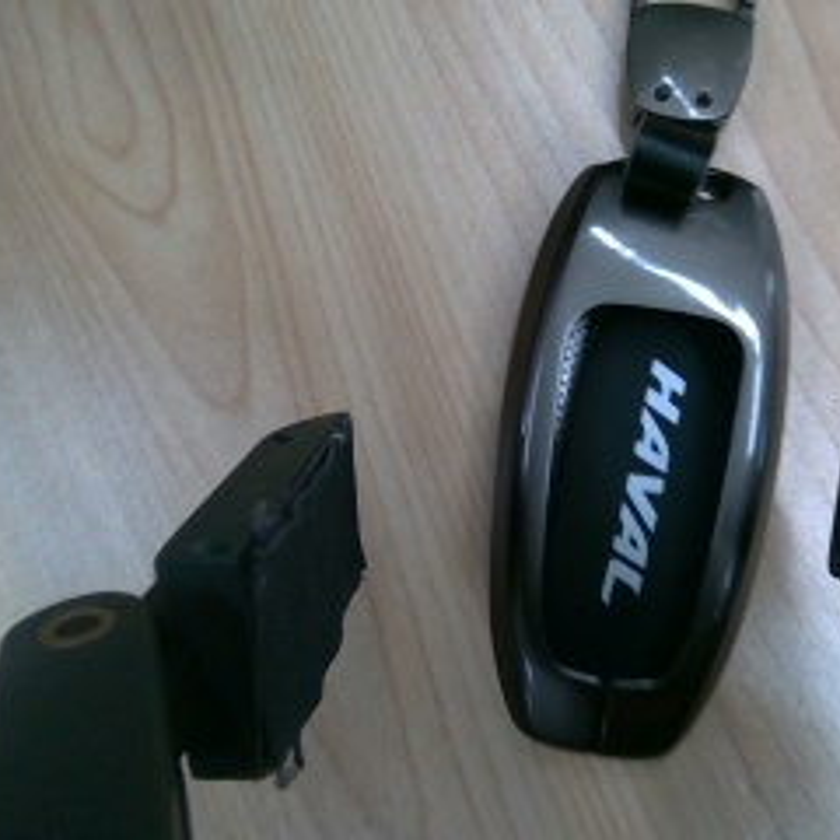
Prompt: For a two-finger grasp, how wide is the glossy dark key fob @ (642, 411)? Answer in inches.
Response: roughly 1.5 inches

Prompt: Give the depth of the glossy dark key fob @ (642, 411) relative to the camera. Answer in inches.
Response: roughly 4.4 inches

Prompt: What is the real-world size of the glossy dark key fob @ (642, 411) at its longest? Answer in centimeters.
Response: roughly 7.8 centimeters

